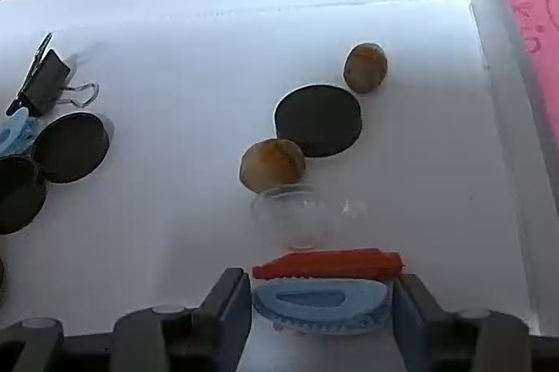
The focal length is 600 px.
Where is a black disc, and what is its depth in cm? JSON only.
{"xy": [320, 120], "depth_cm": 22.6}
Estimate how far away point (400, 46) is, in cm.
25.9
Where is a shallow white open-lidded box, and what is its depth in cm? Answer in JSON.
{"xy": [191, 48], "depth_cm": 27.3}
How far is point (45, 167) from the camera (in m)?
0.22
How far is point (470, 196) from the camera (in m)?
0.20
